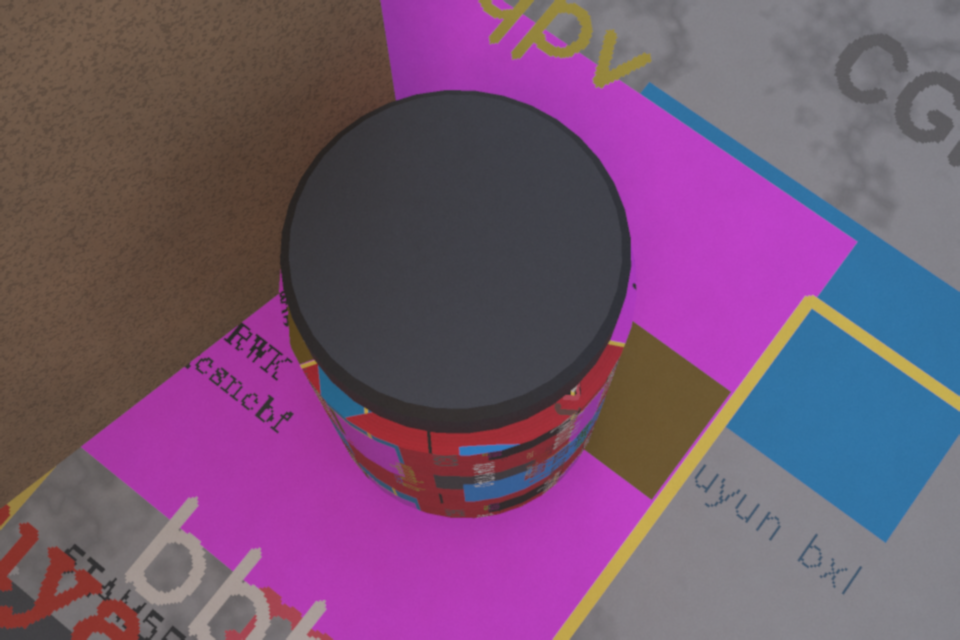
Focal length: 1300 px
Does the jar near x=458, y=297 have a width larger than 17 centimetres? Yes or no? No
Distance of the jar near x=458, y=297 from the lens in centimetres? From the lens, the jar near x=458, y=297 is about 24.4 centimetres away.
